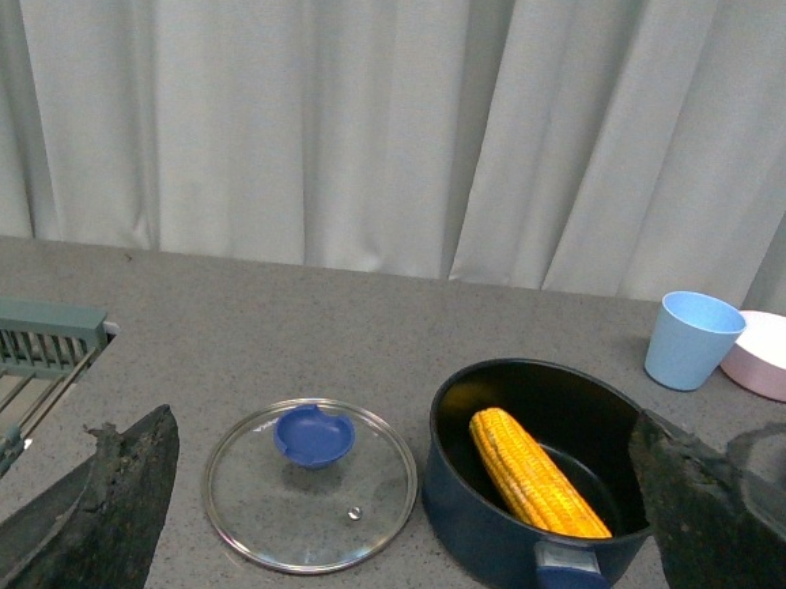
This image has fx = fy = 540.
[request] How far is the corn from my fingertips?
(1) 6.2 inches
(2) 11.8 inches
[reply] 2
